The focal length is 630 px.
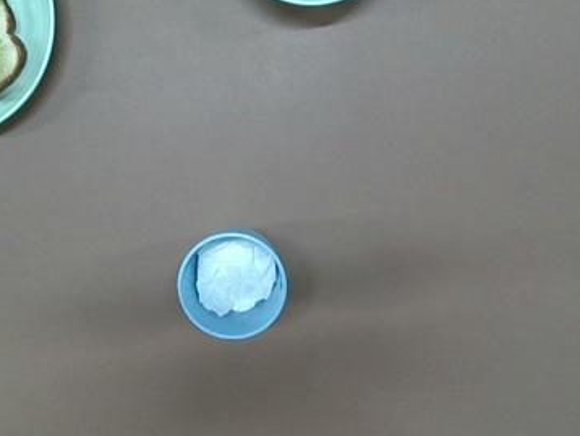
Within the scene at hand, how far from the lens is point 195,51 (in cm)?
53.0

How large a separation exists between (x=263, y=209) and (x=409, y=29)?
0.20 m

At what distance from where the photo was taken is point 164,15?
1.725ft

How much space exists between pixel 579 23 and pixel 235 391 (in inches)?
17.12

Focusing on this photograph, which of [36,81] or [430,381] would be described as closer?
[36,81]

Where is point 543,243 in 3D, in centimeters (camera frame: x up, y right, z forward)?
(-2.3, 22.3, 56.2)

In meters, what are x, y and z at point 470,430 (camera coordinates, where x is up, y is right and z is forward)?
(-0.196, 0.166, 0.580)

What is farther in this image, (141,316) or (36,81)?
(141,316)

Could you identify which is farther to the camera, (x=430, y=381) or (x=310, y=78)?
(x=430, y=381)

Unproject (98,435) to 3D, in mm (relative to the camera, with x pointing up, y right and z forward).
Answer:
(-201, -178, 566)

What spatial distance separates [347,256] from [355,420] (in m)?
0.15

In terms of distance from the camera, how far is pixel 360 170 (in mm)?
548

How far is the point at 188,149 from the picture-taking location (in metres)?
0.54

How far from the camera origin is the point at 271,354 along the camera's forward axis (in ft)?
1.85

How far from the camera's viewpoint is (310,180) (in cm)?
54.7

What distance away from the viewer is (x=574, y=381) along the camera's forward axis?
57.8 cm

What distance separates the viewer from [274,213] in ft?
1.80

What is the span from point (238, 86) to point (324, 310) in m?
0.21

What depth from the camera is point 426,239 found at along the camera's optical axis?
0.56m

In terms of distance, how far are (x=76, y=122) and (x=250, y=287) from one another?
0.21 meters

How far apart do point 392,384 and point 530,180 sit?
21.8 cm
